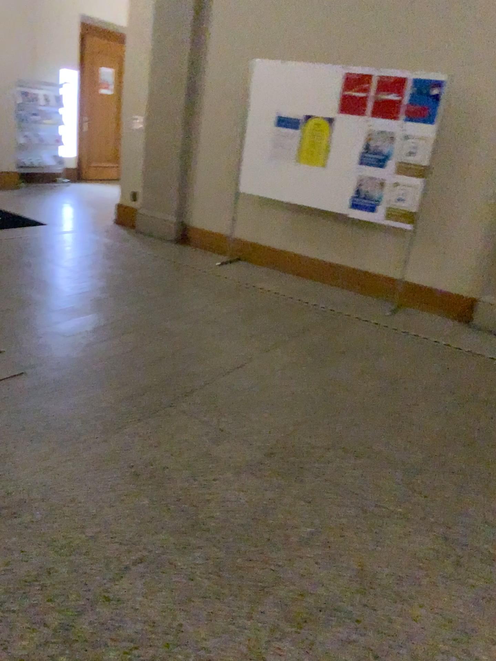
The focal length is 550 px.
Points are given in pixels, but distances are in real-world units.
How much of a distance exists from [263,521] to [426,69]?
4041 mm

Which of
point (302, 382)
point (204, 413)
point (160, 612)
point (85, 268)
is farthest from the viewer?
point (85, 268)

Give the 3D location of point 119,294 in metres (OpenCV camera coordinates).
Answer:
(-1.04, -0.23, 4.42)

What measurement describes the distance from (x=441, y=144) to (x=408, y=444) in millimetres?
2946

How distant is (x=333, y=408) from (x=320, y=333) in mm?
1198

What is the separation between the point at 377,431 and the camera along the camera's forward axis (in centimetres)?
287

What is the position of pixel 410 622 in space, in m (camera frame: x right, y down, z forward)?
(0.52, 0.95, 1.73)

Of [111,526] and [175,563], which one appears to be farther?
[111,526]

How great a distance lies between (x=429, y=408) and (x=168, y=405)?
1.52m

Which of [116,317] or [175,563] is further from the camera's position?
[116,317]

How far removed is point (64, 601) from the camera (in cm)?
164

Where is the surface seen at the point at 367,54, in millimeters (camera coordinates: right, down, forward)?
(1046, -2351, 4777)

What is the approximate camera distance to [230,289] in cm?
498

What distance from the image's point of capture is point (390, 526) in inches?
84.7

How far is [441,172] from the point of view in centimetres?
470

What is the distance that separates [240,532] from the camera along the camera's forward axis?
2006 millimetres

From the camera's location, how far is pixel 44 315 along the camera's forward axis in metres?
3.78

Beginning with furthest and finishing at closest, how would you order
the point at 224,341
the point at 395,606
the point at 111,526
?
the point at 224,341, the point at 111,526, the point at 395,606

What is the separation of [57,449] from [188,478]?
1.92ft

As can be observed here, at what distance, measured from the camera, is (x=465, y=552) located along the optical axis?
2070mm

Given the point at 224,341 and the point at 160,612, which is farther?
the point at 224,341

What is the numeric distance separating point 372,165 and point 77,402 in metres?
3.26

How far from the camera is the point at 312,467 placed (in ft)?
8.11
